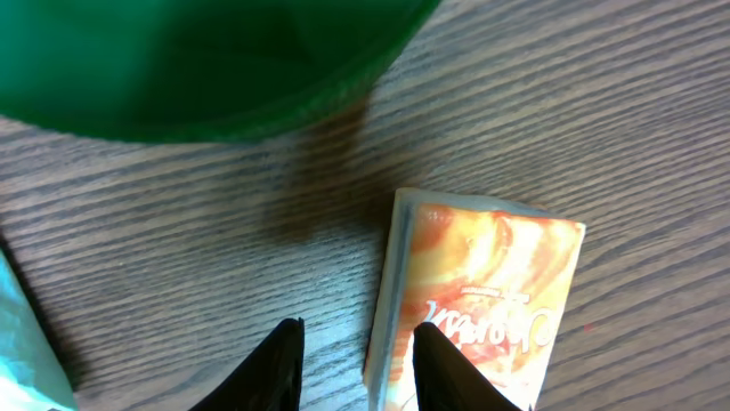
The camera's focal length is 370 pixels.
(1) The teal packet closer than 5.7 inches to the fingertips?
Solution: Yes.
